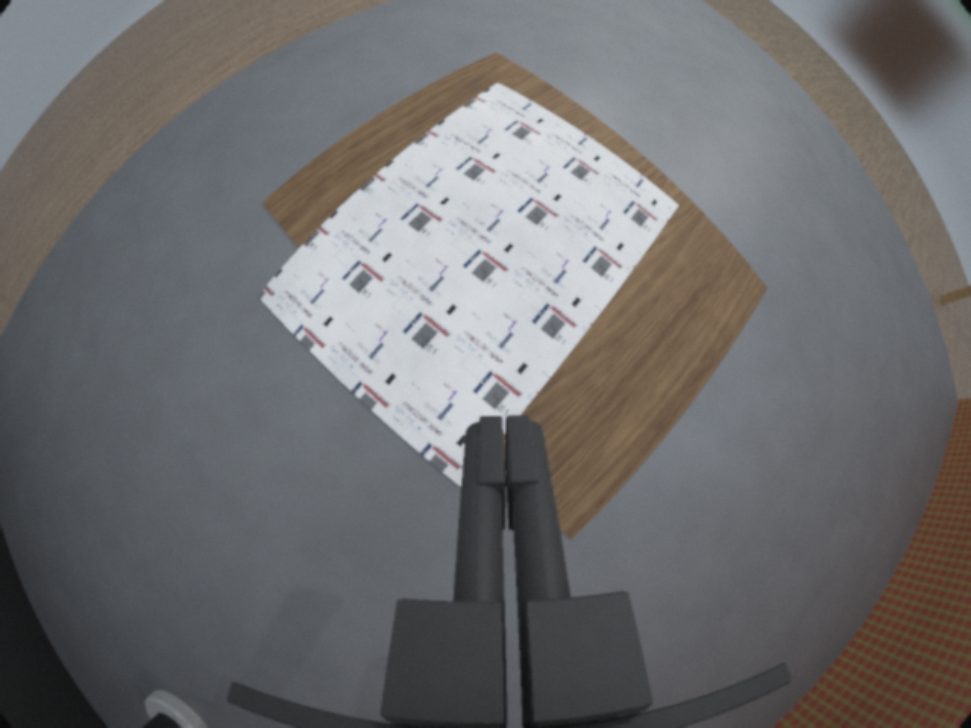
my fingertips and the sheet of paper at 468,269: how far apart in inches?
6.2 in
For the gripper to line up with the point at 298,152, what vertical move in the gripper frame is needed in inches?
5.1 in up
The point at 320,348 is to the right of the end effector, true?
no
